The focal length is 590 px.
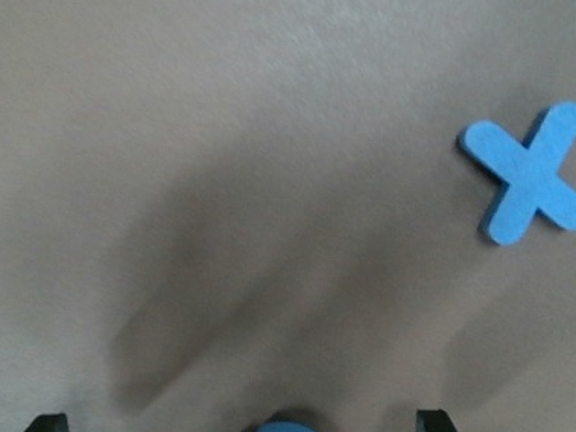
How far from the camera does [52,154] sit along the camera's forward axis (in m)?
0.154

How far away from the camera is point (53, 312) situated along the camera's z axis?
161 millimetres

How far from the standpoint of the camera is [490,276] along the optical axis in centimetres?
15.7

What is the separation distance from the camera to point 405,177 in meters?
0.153

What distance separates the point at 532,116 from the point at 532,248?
3.5 centimetres

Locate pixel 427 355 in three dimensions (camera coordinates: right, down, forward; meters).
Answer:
(0.038, 0.038, 0.161)

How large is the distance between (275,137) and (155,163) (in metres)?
0.032

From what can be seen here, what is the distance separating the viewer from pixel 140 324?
161mm

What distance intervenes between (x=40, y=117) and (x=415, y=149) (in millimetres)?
98

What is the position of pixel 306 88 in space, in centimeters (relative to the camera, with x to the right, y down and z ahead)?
(0.5, -3.2, 15.0)

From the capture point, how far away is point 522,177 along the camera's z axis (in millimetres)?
147

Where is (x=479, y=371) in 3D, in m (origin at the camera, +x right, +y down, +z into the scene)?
(0.052, 0.042, 0.161)

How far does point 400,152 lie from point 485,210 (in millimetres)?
27

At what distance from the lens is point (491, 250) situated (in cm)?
15.6

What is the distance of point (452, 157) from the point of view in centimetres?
15.2

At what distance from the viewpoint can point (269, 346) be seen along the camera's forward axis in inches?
6.35

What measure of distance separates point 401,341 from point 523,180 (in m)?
0.053

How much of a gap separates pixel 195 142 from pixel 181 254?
0.099 feet
